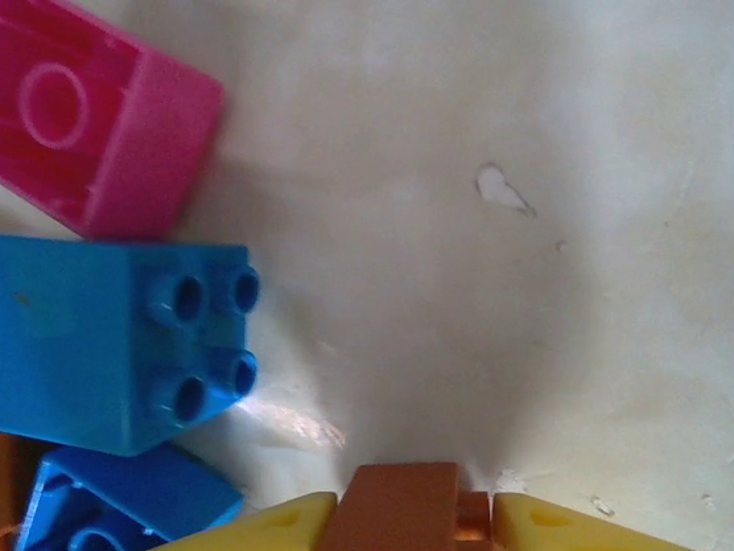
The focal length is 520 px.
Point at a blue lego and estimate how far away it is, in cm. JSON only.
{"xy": [118, 340], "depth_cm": 7.5}
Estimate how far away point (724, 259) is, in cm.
8.2
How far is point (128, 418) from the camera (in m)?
0.08
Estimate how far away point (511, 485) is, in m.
0.10
